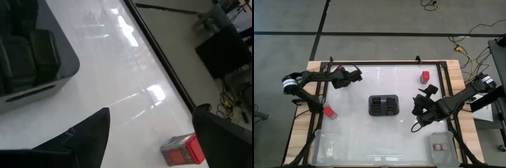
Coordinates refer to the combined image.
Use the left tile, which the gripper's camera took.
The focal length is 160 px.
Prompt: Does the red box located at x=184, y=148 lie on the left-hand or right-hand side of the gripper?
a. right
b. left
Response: a.

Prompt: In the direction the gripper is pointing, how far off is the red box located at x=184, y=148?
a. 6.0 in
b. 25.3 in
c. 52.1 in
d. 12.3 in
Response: a.

